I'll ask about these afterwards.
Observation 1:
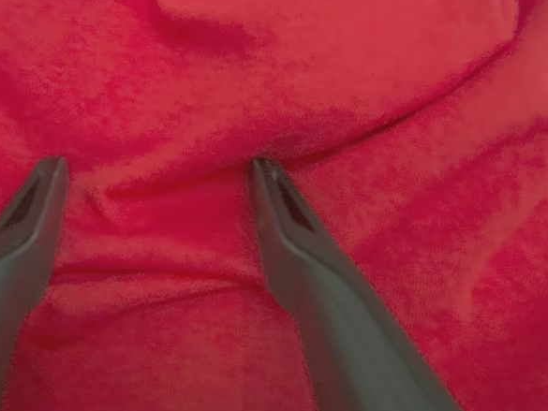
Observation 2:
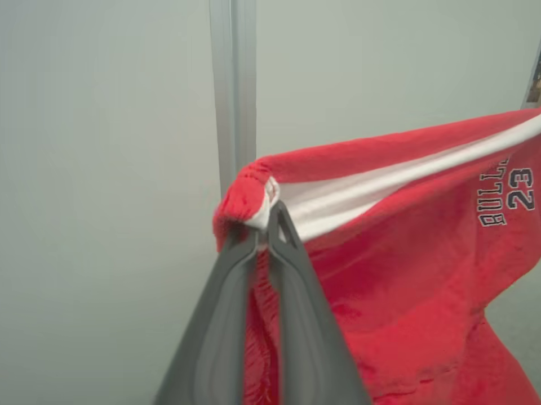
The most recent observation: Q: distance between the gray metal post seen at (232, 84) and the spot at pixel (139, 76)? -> Around 114 millimetres.
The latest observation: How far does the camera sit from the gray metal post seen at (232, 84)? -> Roughly 349 millimetres.
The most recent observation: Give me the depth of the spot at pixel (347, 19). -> Approximately 394 millimetres.
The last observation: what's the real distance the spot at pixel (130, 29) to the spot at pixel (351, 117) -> I'd say 341 millimetres.
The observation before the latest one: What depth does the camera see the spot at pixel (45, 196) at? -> Estimated at 82 millimetres.
